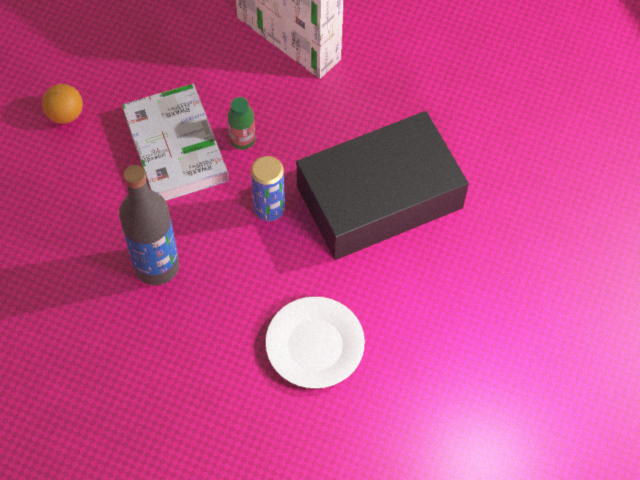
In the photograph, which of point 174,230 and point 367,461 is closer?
point 367,461

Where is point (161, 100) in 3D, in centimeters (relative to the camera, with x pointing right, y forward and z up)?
(-27.8, 221.2, 24.5)

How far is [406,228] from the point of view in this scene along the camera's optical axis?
2.122 meters

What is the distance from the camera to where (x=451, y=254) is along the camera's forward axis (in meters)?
2.115

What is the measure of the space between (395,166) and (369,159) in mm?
45

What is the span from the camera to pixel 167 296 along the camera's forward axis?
2075 millimetres

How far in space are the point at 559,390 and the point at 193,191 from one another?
698 mm

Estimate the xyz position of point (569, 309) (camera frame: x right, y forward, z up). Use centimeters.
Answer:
(41.0, 207.1, -11.4)

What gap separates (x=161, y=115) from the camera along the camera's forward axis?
7.210 feet

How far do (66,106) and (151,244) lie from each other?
37.0 centimetres

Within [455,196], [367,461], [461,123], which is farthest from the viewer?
[461,123]

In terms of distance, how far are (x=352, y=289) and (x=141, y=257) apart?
1.154 ft

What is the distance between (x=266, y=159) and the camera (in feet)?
6.695

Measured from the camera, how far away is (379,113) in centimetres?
224.2

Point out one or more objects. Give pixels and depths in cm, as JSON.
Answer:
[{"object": "book", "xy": [175, 142], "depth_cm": 217.3}, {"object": "plate", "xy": [315, 342], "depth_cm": 203.5}]

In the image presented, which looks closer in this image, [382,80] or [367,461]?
[367,461]

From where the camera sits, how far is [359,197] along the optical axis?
206.3 cm

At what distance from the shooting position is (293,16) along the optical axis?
2.178 meters
